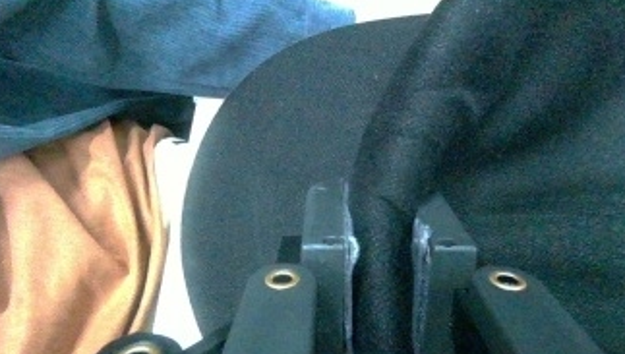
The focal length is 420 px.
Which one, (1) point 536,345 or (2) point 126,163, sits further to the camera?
(2) point 126,163

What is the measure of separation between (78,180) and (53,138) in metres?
0.046

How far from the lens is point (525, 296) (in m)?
0.066

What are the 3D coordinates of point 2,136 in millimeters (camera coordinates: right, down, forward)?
(-222, -29, 310)

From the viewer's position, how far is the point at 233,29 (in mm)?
339

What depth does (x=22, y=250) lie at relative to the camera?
1.068 ft

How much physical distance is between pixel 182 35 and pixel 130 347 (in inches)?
12.51

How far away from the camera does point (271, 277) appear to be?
7.5 cm

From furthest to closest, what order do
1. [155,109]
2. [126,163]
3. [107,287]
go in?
[155,109]
[126,163]
[107,287]

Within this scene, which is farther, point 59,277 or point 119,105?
point 119,105

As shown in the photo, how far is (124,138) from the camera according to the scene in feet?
1.372

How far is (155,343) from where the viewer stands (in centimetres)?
6.1

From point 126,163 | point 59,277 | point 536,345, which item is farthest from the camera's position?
point 126,163

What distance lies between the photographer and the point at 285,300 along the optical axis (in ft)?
0.225

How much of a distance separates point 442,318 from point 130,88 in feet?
1.221

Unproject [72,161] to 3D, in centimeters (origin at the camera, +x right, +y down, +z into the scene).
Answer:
(-21.4, -1.4, 38.2)

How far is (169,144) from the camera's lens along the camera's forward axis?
1.372 ft

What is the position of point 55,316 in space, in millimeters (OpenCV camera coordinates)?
(-198, 107, 323)

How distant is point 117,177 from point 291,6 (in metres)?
0.212

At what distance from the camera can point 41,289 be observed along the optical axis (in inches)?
12.64

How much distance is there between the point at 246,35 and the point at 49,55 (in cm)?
15.5

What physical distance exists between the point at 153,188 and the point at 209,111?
89mm
